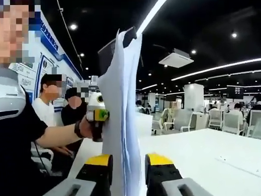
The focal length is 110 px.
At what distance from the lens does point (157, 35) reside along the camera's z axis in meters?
2.539

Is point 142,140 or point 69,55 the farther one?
point 69,55

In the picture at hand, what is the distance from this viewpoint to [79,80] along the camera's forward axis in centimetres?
499.1

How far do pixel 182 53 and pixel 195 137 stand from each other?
3.004 metres

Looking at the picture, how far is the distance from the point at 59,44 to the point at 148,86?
179.80 inches

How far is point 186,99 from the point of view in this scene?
244.36 inches

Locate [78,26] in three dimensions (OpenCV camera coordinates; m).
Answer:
(-1.342, -1.919, 2.048)

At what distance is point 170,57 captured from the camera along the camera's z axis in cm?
298.7

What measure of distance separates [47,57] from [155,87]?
502.9 centimetres

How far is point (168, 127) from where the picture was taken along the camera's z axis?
7.966ft

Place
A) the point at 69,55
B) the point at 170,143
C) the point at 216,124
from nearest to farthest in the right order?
the point at 170,143 < the point at 216,124 < the point at 69,55

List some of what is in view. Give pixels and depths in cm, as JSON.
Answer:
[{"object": "white table", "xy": [208, 152], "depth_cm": 37.6}]

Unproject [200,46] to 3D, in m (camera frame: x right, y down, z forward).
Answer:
(2.156, -1.654, 2.464)

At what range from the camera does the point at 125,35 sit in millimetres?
791

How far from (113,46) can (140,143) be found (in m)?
0.879

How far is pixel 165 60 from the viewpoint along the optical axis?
3273 millimetres

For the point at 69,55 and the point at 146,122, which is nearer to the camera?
the point at 146,122

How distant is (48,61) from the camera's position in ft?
5.624
